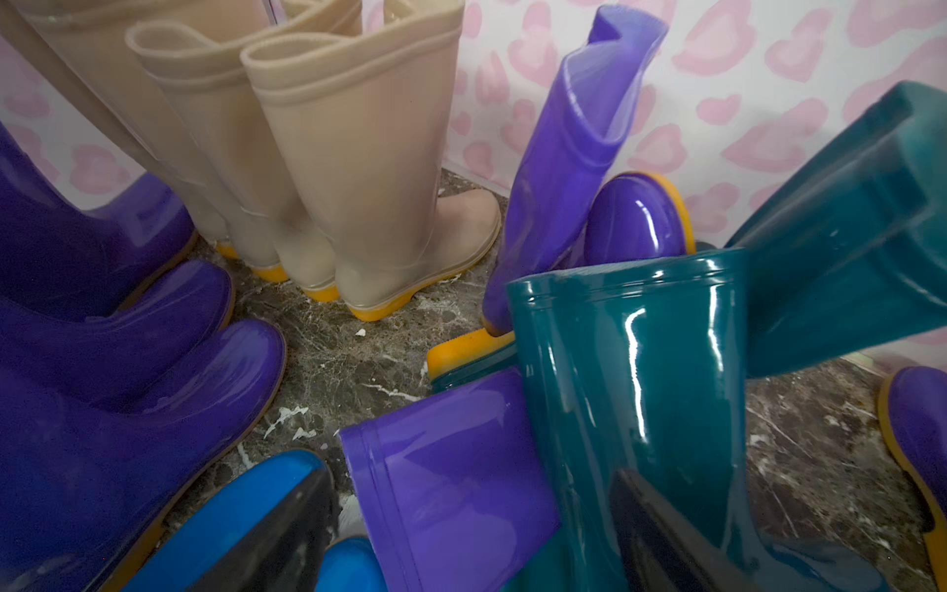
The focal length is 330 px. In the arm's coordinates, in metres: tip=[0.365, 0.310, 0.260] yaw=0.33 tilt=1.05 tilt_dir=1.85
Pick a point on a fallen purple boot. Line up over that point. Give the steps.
Fallen purple boot: at (451, 482)
Where the gripper would land: (454, 510)
Offset right in the image: about -0.003 m
Offset up in the image: about 0.013 m
Image right, in the arm's axes = (cos(yaw), sin(yaw)) = (cos(0.33), sin(0.33)) = (0.946, 0.324)
Image up, in the arm's axes = (-sin(yaw), cos(yaw)) = (-0.324, 0.946)
Move = offset right * image right + offset up * image up = -0.003 * (0.946, 0.324) + 0.013 * (-0.324, 0.946) = (-0.007, 0.011) m
New position = tip + move = (0.365, 0.310) + (-0.007, 0.011) = (0.358, 0.321) m
Length of the move = sqrt((-0.007)^2 + 0.011^2) = 0.013 m
Lined up to begin with (within 0.02 m)? 0.013 < 0.02, so yes
